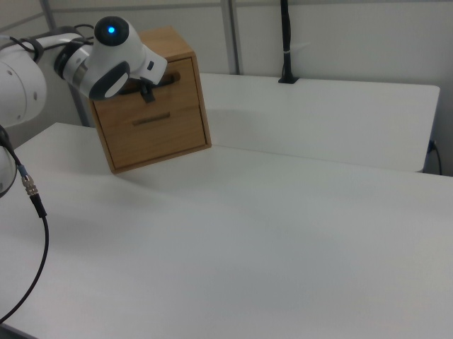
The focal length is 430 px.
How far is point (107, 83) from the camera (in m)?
0.914
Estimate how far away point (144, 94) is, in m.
1.122
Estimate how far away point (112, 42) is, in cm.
87.3
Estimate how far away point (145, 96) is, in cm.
113.1
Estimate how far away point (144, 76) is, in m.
1.017
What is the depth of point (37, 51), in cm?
84.0
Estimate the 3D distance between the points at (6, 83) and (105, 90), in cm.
26.8
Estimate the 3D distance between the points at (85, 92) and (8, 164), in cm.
34.9
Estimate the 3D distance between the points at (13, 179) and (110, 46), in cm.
36.7
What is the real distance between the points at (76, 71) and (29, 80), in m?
0.205
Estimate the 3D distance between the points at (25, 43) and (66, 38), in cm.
10.5
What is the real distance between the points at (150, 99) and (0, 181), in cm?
61.1
